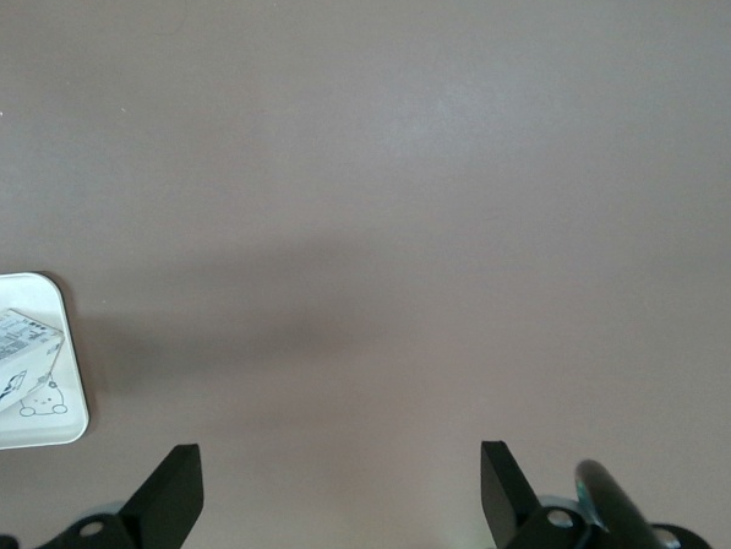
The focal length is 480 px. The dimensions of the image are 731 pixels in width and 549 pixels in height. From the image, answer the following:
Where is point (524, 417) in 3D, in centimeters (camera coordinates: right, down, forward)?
(20.4, 18.3, 60.1)

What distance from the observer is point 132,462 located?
2.022ft

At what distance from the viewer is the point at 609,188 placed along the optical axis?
0.542 metres

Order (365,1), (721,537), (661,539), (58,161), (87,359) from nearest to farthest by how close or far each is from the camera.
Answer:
1. (661,539)
2. (365,1)
3. (58,161)
4. (87,359)
5. (721,537)

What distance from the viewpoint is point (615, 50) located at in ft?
1.679

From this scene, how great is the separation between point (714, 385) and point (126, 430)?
0.754 metres

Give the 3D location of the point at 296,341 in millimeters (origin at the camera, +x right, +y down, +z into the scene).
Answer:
(-84, 82, 582)

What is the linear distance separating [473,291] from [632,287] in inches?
7.64

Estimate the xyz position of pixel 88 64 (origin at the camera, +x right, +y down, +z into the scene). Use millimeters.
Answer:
(-302, -230, 519)

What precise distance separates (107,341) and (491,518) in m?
0.570

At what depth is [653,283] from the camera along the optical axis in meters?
0.565

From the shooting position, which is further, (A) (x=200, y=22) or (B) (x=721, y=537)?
(B) (x=721, y=537)

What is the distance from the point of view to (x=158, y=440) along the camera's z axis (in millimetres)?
610

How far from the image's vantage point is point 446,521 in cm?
63.3

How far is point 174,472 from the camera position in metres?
0.130

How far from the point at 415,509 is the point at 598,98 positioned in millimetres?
556

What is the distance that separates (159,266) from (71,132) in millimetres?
175

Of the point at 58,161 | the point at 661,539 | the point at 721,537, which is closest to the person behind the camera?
the point at 661,539

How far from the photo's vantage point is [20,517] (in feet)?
2.077

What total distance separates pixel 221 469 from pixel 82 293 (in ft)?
0.924

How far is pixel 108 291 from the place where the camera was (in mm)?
570

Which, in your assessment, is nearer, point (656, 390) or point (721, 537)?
point (656, 390)

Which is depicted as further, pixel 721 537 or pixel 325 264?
pixel 721 537
